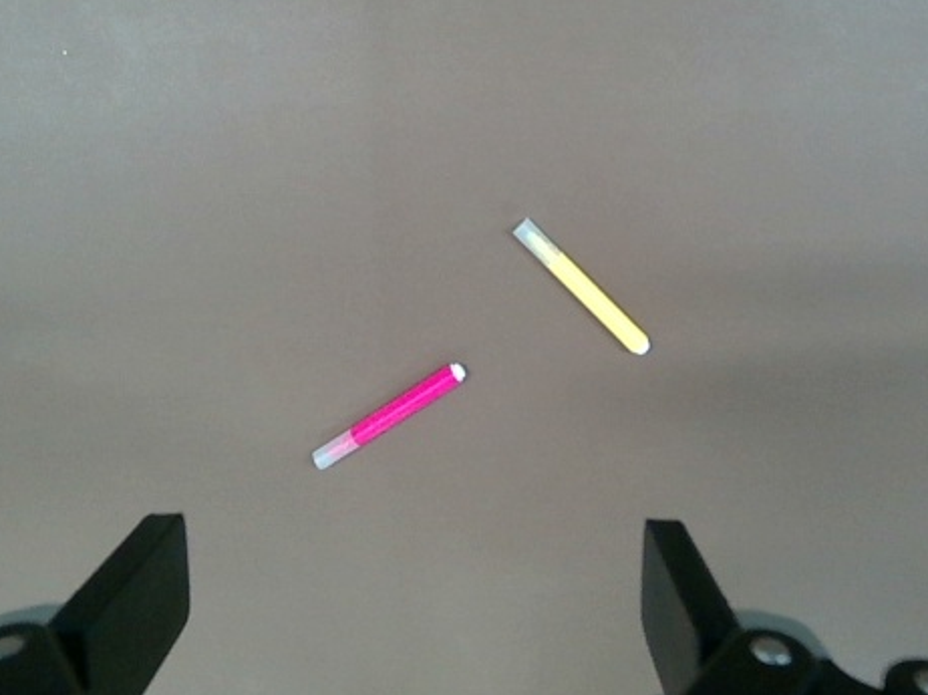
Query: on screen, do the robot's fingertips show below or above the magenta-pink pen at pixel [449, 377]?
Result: The robot's fingertips appear below the magenta-pink pen at pixel [449, 377] in the photo.
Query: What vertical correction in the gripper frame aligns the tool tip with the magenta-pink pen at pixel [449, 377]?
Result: The up/down offset of the magenta-pink pen at pixel [449, 377] from the tool axis, in gripper coordinates, is 8.1 cm down.
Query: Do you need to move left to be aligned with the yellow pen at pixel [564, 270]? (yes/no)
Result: No.
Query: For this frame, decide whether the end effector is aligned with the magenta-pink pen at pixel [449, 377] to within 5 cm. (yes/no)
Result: No.
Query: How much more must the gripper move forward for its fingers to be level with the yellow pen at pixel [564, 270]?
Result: It's 40.7 cm.
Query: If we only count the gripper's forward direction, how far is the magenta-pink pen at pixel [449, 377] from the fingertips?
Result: The magenta-pink pen at pixel [449, 377] is 41.5 cm ahead.
